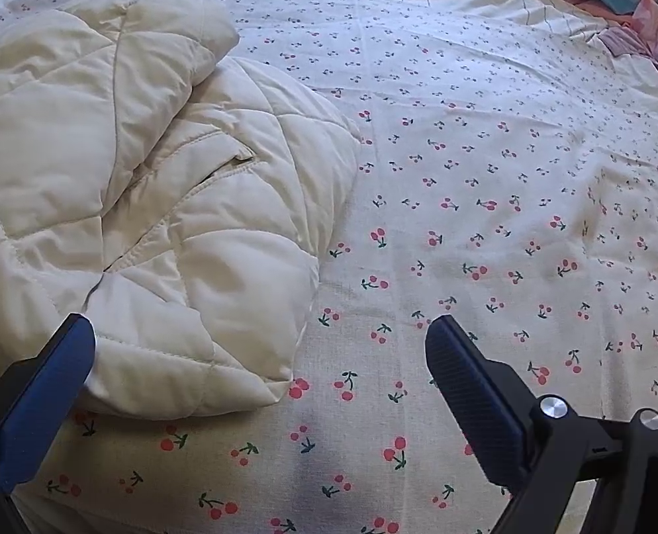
**Question:** From the camera's point of view, is the spot at pixel (71,208) or the spot at pixel (312,423) farther away? Answer in a sentence.
**Answer:** The spot at pixel (312,423) is the more distant one.

**Question:** From the camera's point of view, is the spot at pixel (255,311) or the spot at pixel (136,361) farther away? Answer in a sentence.
**Answer:** The spot at pixel (255,311) is the more distant one.

**Question:** From the camera's point of view, is the spot at pixel (308,333) or the spot at pixel (4,474) farther away? Answer in a sentence.
**Answer:** The spot at pixel (308,333) is the more distant one.

**Question:** Checking: how far is the spot at pixel (312,423) from the spot at pixel (136,361)? Round it. Tell me briefly.
**Answer:** 11cm

**Question:** In this picture, how far from the camera is the spot at pixel (264,466)? Round it. Tell me briefly.
**Answer:** Approximately 18cm.

**Question:** In three-dimensional space, how far apart are the spot at pixel (308,333) and the spot at pixel (4,474)? Round it. Tell me briefly.
**Answer:** approx 19cm

**Question:** Give me the direct distance from the spot at pixel (255,311) to the spot at pixel (264,466). Round it. Tell me briefly.
**Answer:** Close to 8cm.

